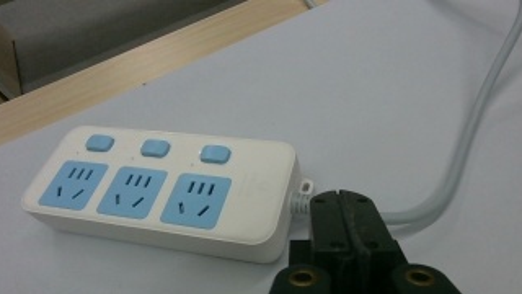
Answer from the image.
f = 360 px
* **object width the power strip at column 176, row 191:** 72 millimeters
* **direct distance the blue switch at column 214, row 154–the power strip at column 176, row 191:** 31 millimeters
